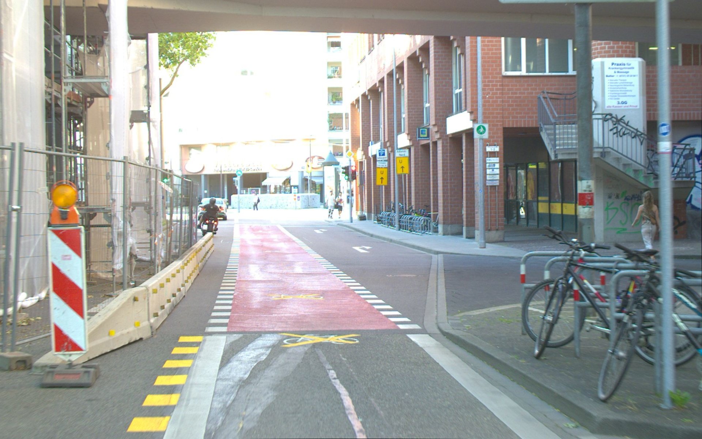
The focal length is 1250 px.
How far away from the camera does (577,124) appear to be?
130ft

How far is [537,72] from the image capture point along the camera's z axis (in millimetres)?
39803

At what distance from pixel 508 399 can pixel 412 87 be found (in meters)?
52.7

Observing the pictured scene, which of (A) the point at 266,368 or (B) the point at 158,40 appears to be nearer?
(A) the point at 266,368

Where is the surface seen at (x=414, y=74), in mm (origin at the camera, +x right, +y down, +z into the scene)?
(3066, -6487, 58387)

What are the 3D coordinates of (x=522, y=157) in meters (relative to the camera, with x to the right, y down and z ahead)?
(6.61, -2.18, 47.69)

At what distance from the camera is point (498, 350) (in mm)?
12275

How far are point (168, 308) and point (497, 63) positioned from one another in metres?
26.3

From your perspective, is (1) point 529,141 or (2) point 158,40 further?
(1) point 529,141

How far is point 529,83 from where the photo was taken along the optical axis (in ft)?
130

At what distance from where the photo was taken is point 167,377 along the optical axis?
1100 cm

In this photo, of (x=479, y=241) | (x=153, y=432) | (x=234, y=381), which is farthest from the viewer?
(x=479, y=241)

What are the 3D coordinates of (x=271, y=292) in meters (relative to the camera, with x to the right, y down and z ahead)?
(-1.30, 1.30, 21.07)

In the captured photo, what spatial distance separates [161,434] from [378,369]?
3437 millimetres

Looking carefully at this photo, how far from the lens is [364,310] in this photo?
17.9 meters

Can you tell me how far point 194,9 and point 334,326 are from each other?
32.3ft

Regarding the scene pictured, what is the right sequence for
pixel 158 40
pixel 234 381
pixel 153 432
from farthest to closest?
pixel 158 40, pixel 234 381, pixel 153 432

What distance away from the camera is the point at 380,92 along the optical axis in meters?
71.4

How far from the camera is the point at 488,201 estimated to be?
4037 cm

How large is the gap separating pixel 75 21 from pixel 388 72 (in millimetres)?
45054

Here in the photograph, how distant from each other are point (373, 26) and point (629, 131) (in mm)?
13434

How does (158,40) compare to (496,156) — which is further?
(496,156)

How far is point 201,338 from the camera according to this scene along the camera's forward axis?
554 inches
